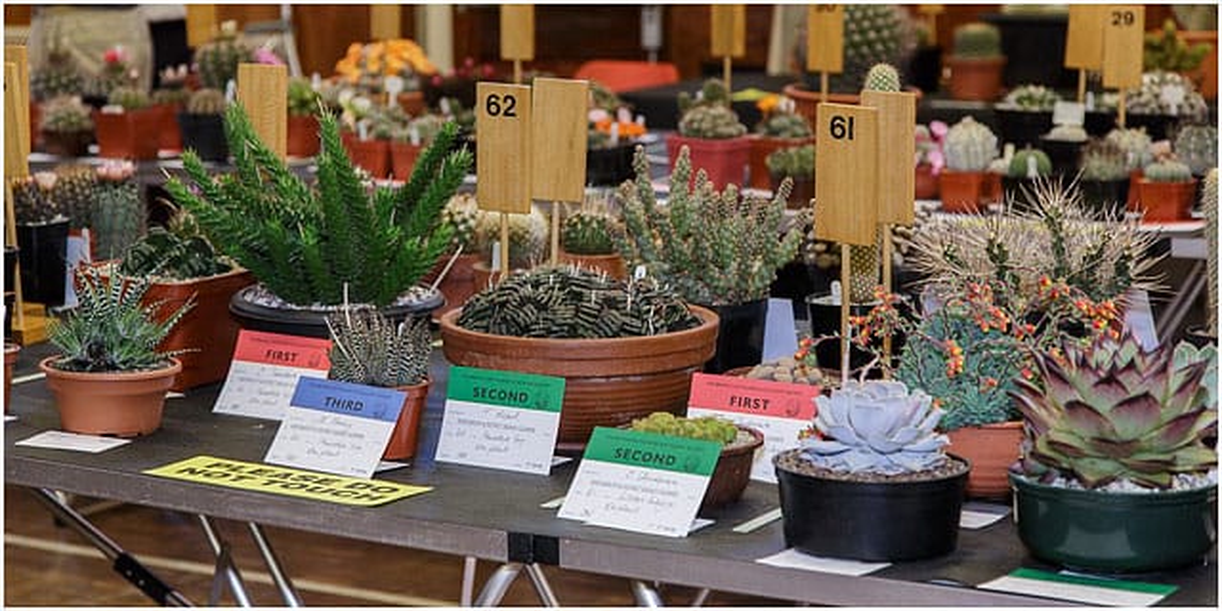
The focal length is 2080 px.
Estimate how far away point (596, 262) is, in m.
3.736
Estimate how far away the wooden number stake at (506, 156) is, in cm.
316.6
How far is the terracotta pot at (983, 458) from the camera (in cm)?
254.9
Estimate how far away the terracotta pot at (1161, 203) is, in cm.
480.1
